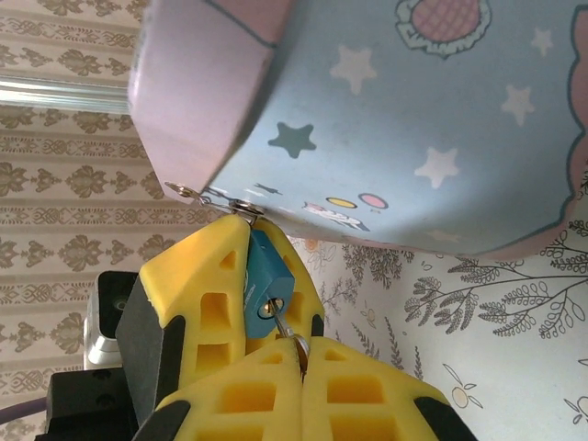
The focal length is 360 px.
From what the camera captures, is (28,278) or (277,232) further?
(28,278)

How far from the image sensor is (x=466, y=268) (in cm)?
14.1

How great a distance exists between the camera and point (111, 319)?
166 millimetres

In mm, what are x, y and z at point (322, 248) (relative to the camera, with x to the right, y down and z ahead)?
(21, 22, 285)

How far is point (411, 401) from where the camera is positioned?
2.43 inches

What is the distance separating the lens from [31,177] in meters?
0.671

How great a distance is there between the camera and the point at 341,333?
0.253 meters

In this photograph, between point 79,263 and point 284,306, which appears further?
point 79,263

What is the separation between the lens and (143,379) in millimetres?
103

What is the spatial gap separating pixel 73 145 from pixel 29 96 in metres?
0.122

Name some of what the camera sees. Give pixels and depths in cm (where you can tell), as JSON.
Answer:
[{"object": "pastel tin", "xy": [413, 118]}, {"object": "key", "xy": [282, 320], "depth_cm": 10.7}, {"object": "padlock", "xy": [264, 268], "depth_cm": 10.5}]

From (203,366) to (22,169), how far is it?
76.5 cm

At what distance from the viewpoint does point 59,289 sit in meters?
0.631

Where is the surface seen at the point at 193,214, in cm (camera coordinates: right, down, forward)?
(-21.3, -1.2, 74.0)

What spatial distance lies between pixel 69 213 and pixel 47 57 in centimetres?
28.6

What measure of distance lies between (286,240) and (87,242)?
671 mm

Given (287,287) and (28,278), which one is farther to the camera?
(28,278)

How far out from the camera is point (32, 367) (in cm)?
58.8
